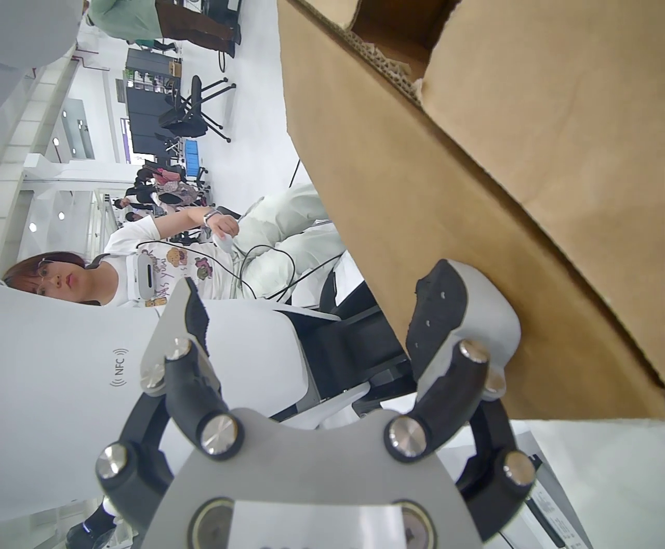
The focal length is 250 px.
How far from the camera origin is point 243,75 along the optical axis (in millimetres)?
2345

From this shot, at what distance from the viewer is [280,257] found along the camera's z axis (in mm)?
823

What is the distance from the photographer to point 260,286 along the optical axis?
0.881 meters

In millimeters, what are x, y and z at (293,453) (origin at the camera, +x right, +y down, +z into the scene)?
(-6, 42, 54)

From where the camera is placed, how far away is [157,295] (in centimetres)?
96.0

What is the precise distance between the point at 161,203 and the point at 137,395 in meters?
4.276

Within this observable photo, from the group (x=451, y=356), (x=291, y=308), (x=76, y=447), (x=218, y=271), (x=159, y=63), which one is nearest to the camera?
(x=451, y=356)

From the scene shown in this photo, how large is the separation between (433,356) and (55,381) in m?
0.321

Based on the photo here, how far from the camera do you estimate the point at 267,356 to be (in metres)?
0.343

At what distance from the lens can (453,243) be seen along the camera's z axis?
102 mm

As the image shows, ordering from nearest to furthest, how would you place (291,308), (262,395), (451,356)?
(451,356)
(262,395)
(291,308)

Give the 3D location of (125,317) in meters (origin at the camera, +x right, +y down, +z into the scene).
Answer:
(-0.232, 0.060, 0.286)

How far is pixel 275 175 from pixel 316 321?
1631 millimetres

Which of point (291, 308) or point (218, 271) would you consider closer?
point (291, 308)

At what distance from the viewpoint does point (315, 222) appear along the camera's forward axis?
85.0 centimetres

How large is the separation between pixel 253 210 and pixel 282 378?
2.273 ft

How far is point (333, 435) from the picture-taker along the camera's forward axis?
57 mm

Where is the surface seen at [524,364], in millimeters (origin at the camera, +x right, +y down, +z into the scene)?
(79, 38, 90)

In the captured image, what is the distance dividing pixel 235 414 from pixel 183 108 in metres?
3.624

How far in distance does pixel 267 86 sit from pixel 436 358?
2.434m

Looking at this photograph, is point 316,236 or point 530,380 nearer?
point 530,380

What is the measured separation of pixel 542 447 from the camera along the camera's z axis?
0.196 m

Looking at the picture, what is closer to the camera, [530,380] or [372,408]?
[530,380]
